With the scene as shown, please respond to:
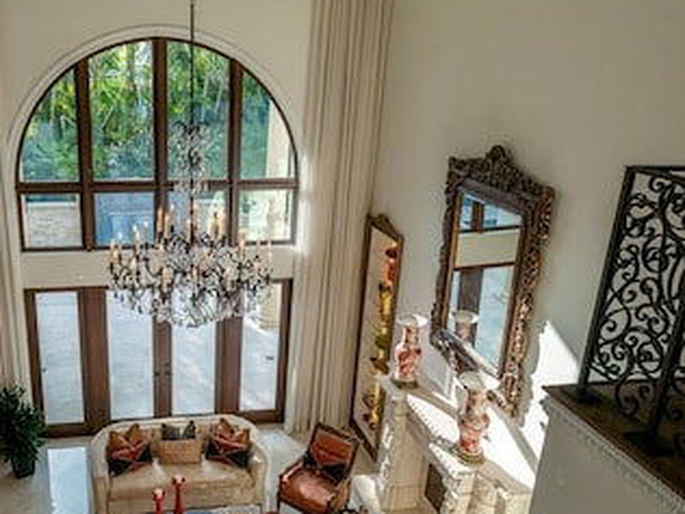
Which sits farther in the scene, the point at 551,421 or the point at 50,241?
the point at 50,241

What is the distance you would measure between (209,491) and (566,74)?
5.00m

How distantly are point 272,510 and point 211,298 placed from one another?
137 inches

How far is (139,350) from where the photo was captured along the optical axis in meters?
7.97

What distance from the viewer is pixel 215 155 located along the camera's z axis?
741 centimetres

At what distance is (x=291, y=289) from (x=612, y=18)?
15.1 feet

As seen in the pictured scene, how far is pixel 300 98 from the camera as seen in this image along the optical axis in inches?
291

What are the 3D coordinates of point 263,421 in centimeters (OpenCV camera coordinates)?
(-105, 213, 865)

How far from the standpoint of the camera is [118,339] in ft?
25.8

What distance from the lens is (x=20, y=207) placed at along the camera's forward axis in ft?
22.4

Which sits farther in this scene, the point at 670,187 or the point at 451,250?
the point at 451,250

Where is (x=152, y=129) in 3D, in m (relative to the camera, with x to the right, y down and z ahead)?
(-2.06, -1.39, 7.06)

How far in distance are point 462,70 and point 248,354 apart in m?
4.33

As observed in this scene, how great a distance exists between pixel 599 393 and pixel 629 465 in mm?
441

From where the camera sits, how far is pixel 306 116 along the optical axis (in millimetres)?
7406

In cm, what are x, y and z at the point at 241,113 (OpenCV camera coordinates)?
(-113, -157, 733)

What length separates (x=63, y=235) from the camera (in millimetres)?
7085

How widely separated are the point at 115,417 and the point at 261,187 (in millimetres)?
3401

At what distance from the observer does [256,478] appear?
708 cm

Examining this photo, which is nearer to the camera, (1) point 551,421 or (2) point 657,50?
(1) point 551,421

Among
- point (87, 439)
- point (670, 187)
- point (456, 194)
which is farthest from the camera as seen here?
point (87, 439)

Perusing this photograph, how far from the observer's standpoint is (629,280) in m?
3.17

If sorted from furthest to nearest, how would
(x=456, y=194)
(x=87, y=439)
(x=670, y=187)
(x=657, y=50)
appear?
1. (x=87, y=439)
2. (x=456, y=194)
3. (x=657, y=50)
4. (x=670, y=187)
